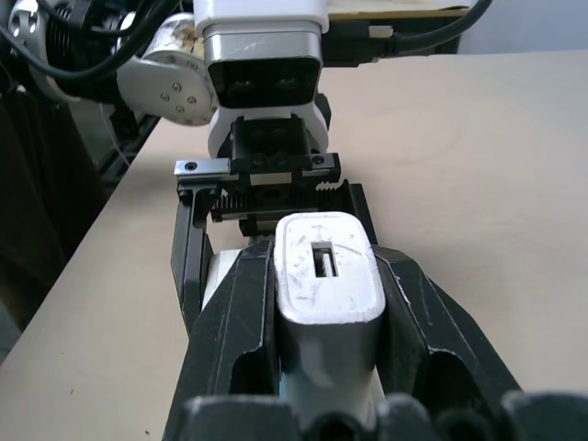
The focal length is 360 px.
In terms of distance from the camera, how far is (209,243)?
0.494 feet

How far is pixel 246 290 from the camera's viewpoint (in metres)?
0.07

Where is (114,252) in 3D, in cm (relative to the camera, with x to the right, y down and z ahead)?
(-10.8, 2.0, 22.3)

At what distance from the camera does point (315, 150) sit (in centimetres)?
17.6

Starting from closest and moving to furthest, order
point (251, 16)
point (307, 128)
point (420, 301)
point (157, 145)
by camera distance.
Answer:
point (420, 301)
point (251, 16)
point (307, 128)
point (157, 145)

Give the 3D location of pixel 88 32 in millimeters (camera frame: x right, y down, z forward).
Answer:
(-114, -107, 204)

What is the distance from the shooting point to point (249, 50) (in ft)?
0.39

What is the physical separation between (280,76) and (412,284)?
9.3 centimetres

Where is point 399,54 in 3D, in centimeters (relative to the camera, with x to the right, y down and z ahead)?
(4.5, -6.7, 14.6)

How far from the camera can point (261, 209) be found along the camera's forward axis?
170mm

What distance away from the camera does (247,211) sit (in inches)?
6.62

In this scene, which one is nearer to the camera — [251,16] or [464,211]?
[251,16]

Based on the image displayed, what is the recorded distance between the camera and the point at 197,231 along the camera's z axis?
0.15m

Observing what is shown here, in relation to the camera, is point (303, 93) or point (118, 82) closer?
point (303, 93)

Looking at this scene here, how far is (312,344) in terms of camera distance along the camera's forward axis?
0.07m

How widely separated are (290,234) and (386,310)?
2.9 centimetres

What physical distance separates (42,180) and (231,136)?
2.639 feet

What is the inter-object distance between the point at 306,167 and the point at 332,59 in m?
0.04

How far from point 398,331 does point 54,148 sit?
36.40 inches

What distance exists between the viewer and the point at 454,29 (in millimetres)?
143

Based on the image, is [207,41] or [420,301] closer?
[420,301]

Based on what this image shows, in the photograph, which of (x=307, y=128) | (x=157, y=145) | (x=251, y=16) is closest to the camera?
(x=251, y=16)
